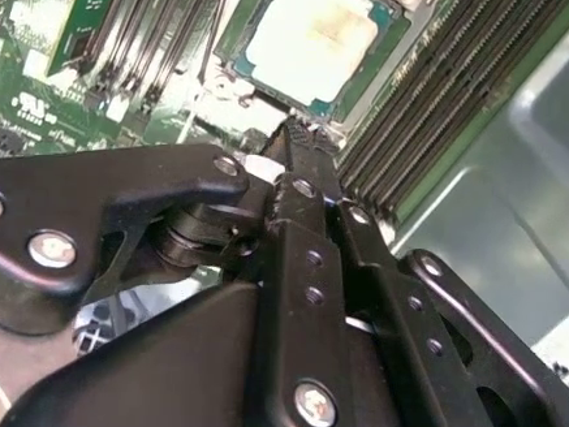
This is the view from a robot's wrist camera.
Distance of the spot at pixel 80,65 from the lens? Report lengths in millimetres. Return JSON.
=> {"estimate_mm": 202}
Please report the distance between the lens and the spot at pixel 541,142. Report lengths in millimetres. Return JSON.
=> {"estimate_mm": 206}
Does the spot at pixel 116,348 appear closer to the camera than the spot at pixel 460,362 in this picture? Return JSON.
=> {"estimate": true}
The spot at pixel 232,320: more than 180 millimetres from the lens or not? Return JSON.
=> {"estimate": false}
At what distance from the camera does the spot at pixel 438,328 appear? Report lengths in millimetres. Return JSON.
=> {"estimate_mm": 93}
